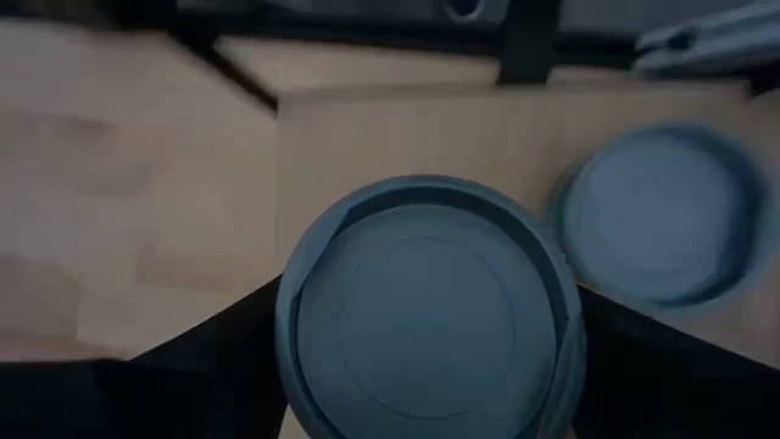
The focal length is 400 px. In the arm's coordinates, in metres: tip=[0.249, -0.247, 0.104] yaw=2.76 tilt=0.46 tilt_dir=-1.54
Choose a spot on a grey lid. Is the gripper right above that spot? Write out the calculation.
Grey lid: pixel (429, 329)
Going straight down, the gripper lands at: (429, 292)
Gap right in the picture ≈ 0.003 m
Gap up in the picture ≈ -0.005 m
Picture right, in the arm's axes = (cos(yaw), sin(yaw)) = (cos(2.76), sin(2.76)) = (-0.928, 0.372)
Picture up, in the arm's axes = (-sin(yaw), cos(yaw)) = (-0.372, -0.928)
Move = gap right × picture right + gap up × picture up = 0.003 × (-0.928, 0.372) + (-0.005) × (-0.372, -0.928) = (-0.001, 0.006) m
Goal = tip + move = (0.249, -0.247) + (-0.001, 0.006) = (0.248, -0.241) m
Length of the move = √((-0.001)² + 0.006²) = 0.006 m
Lined up (within 0.02 m)? 0.006 < 0.02, so yes
